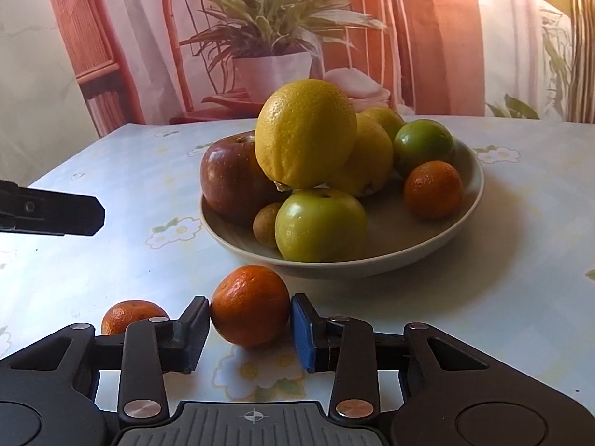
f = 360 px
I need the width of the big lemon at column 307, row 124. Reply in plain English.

Around 5 centimetres, I'd say.

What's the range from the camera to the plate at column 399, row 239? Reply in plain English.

The plate at column 399, row 239 sits about 20 centimetres away.

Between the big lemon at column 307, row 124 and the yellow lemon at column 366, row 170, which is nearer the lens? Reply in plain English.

It looks like the big lemon is nearer.

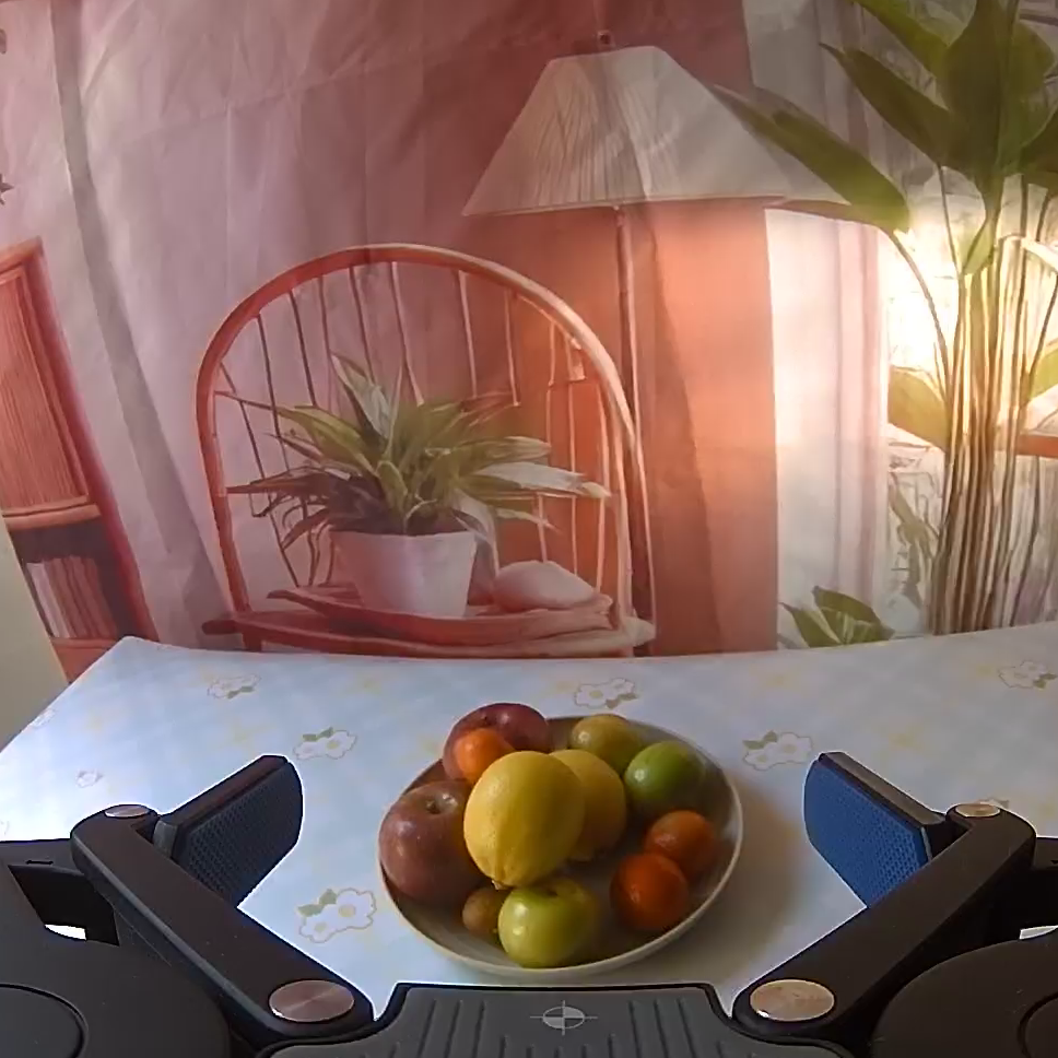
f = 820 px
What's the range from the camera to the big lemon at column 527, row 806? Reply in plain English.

The big lemon at column 527, row 806 sits about 36 centimetres away.

